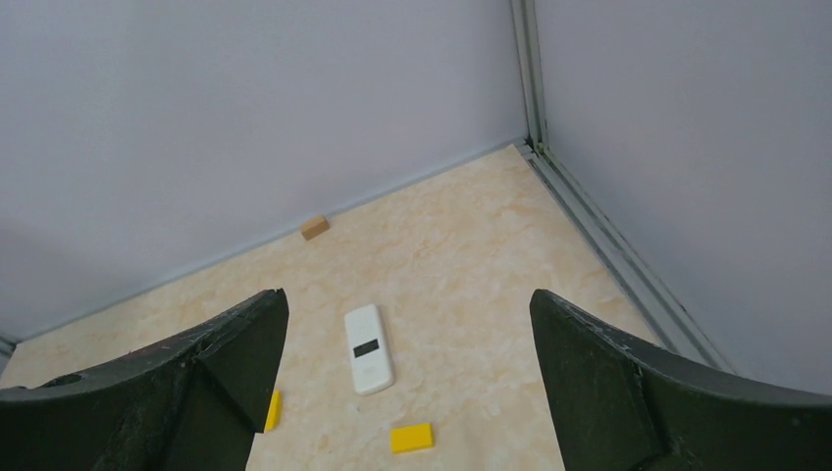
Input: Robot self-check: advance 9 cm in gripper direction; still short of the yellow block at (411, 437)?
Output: nope
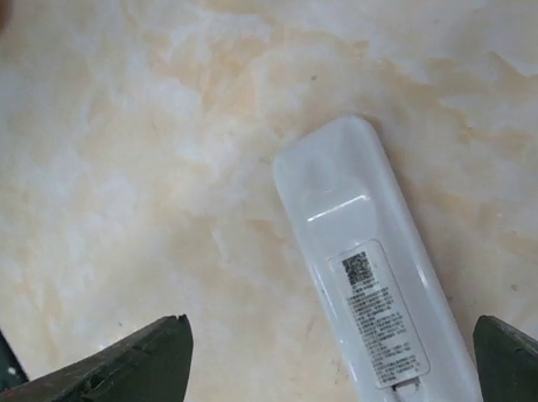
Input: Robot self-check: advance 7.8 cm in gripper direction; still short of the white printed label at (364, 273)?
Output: nope
